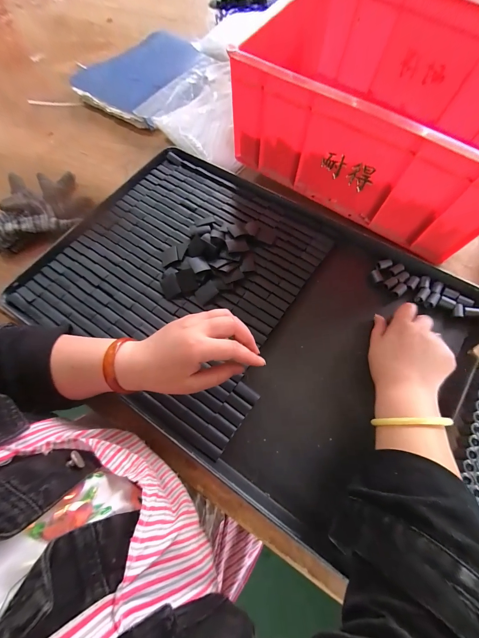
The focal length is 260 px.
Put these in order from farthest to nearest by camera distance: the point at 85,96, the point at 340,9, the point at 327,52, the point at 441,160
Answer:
the point at 85,96 → the point at 327,52 → the point at 340,9 → the point at 441,160

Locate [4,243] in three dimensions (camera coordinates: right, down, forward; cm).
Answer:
(-37.6, -11.6, 43.0)

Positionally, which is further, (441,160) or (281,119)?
(281,119)

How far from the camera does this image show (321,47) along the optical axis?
545mm

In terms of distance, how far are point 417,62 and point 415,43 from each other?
0.029m

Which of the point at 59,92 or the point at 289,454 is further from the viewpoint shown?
the point at 59,92

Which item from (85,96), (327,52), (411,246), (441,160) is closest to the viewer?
(441,160)

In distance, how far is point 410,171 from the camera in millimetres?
341

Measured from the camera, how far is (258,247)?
40.9 cm

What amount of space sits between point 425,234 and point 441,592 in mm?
405

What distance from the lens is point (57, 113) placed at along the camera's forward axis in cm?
63.5

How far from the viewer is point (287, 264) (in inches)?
15.71

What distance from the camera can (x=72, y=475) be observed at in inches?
7.97

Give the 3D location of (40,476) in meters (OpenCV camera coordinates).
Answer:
(-0.149, 0.120, 0.186)

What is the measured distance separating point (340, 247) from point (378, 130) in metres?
0.141

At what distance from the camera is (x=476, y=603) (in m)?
0.131

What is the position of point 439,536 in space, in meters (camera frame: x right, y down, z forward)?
(0.134, 0.147, 0.159)

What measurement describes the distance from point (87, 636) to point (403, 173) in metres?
0.510

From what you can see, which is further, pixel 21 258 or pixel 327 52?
pixel 327 52

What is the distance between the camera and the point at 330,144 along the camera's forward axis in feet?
1.233

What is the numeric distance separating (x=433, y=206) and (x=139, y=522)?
0.476 meters

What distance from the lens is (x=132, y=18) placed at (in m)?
0.817

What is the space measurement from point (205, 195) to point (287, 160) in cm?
14.5
